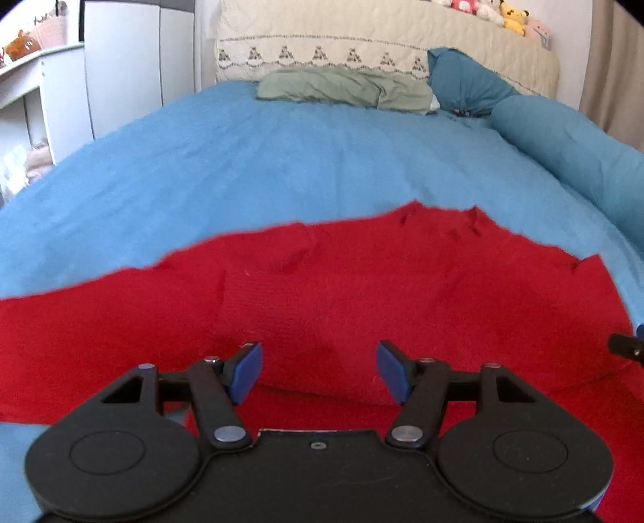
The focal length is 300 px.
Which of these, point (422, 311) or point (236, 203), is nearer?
point (422, 311)

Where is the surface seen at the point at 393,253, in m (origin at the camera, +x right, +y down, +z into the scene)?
(0.065, -0.023, 0.252)

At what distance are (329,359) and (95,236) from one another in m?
0.271

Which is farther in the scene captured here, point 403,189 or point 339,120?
point 339,120

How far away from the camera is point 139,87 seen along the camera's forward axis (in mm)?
852

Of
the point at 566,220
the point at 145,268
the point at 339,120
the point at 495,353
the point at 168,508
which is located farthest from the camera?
the point at 339,120

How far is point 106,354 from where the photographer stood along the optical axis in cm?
15.6

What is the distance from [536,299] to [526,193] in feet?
1.062

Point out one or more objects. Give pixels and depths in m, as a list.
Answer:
- red garment [322, 298]: 0.203 m
- blue bedspread [282, 161]: 0.419 m
- dark blue cushion [463, 81]: 0.942 m
- headboard [362, 44]: 1.023 m
- grey-green pillow [346, 87]: 0.865 m

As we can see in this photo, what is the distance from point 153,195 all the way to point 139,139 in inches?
12.46

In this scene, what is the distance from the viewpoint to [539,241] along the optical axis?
307 millimetres

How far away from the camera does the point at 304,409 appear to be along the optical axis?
150mm

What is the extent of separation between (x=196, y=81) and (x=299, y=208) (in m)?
1.567

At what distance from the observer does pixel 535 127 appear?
593 millimetres

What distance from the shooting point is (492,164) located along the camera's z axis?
52.2cm

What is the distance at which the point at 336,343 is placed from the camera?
17.6cm

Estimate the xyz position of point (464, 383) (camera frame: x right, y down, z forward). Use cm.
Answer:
(5.0, 3.5, 8.9)

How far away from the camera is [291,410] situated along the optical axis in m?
0.149
